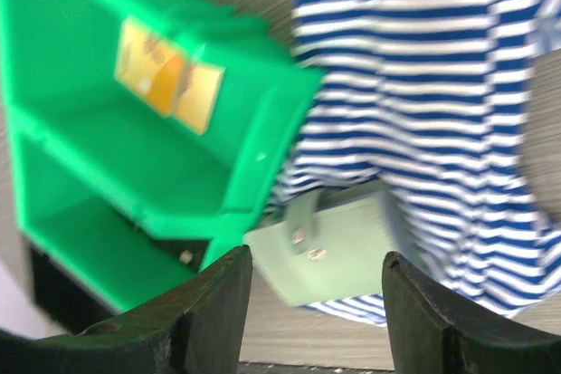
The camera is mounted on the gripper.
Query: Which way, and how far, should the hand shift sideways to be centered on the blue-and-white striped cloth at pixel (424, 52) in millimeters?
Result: right by 51mm
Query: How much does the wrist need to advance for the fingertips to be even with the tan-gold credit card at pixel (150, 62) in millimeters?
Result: 174mm
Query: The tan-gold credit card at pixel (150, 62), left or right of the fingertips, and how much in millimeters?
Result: left by 117mm
